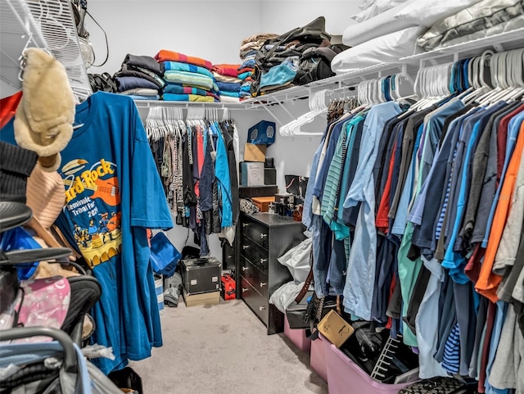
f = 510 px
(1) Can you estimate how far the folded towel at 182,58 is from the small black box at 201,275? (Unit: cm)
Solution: About 170.6 centimeters apart.
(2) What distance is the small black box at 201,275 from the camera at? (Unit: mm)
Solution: Depth: 4046 millimeters.
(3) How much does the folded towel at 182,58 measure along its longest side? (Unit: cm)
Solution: I make the folded towel at 182,58 about 45.0 centimeters.
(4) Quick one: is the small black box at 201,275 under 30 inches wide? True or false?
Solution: true
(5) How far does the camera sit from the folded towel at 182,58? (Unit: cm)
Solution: Estimated at 395.4 centimeters.
